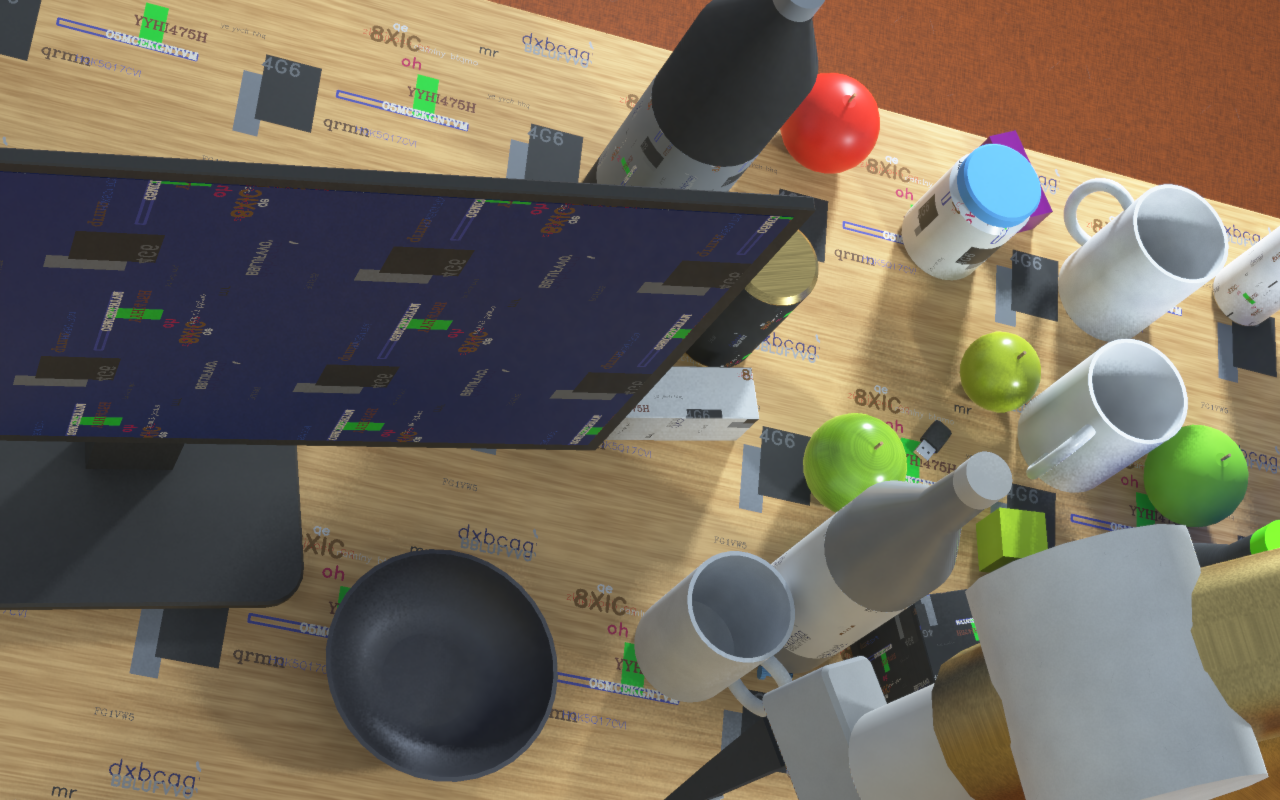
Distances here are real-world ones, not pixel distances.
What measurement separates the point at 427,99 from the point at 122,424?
40.3 cm

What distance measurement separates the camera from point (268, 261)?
45.42 inches

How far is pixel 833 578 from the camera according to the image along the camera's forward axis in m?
1.429

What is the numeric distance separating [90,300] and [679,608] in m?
0.459

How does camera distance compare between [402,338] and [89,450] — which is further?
[89,450]

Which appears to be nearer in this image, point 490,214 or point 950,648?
point 490,214

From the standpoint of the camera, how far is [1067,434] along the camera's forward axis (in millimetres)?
1642

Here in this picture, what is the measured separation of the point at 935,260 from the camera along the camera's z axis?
170.4cm

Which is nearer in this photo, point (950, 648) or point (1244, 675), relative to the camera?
point (1244, 675)

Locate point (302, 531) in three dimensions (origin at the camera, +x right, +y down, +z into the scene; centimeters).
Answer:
(-22.1, 8.6, 148.0)

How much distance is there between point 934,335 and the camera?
5.609 feet

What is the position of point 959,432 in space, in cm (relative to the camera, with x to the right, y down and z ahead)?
(23.8, 2.4, 168.5)

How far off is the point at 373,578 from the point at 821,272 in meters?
0.449

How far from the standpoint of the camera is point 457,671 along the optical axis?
1.477 meters

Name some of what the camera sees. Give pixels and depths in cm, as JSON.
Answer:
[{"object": "bowl", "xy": [441, 665], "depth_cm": 147.4}, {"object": "mug", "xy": [1078, 427], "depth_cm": 162.9}]

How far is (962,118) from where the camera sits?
2.973 meters

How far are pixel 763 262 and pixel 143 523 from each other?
46.3 cm

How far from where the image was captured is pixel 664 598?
150.1 centimetres
